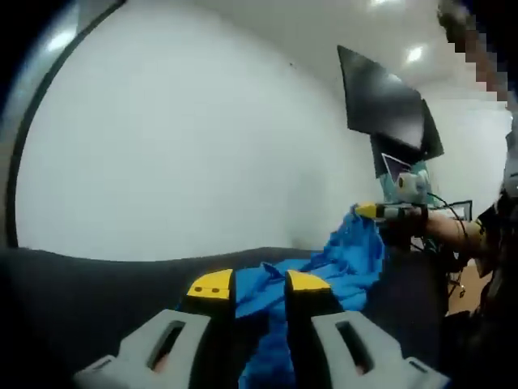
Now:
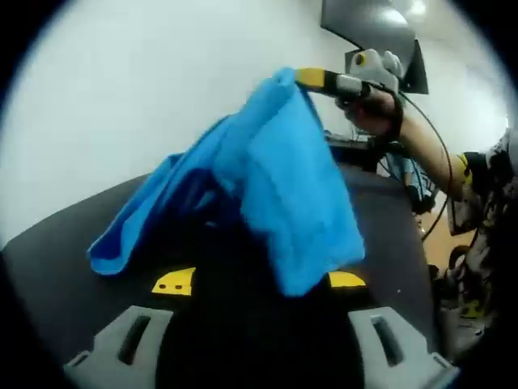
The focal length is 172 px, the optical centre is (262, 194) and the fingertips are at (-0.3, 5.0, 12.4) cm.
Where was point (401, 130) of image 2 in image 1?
[427, 226]
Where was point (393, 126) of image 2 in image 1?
[421, 225]
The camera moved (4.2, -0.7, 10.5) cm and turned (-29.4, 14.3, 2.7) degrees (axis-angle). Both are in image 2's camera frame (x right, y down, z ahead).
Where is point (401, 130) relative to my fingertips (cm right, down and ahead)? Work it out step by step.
Same point in image 1: (427, 226)
Lens distortion: too large to triangulate
Estimated depth ≈ 18.1 cm
Right of the camera ≈ 21.2 cm
Down from the camera ≈ -9.8 cm
Offset = (right, down, depth) - fingertips = (21.2, -9.8, 18.1) - (-0.3, 5.0, 12.4) = (21.5, -14.8, 5.7) cm
Between the fingers? no
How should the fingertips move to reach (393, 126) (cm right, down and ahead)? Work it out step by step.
Same point in image 1: (421, 225)
Lens distortion: too large to triangulate
Estimated depth ≈ 18.4 cm
Right of the camera ≈ 19.6 cm
Down from the camera ≈ -10.1 cm
Offset = (right, down, depth) - fingertips = (19.6, -10.1, 18.4) - (-0.3, 5.0, 12.4) = (19.9, -15.1, 6.0) cm
Between the fingers? no
